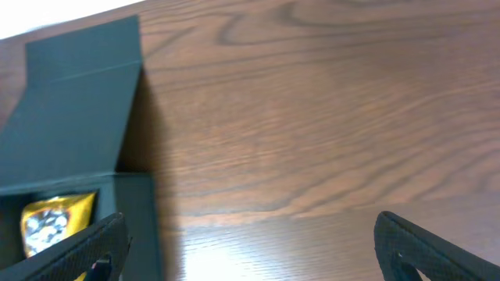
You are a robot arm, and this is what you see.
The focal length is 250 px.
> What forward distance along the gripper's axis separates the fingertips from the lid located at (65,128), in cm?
~23.1 centimeters
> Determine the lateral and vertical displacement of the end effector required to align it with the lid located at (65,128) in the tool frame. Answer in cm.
Left 24.0 centimeters, down 5.2 centimeters
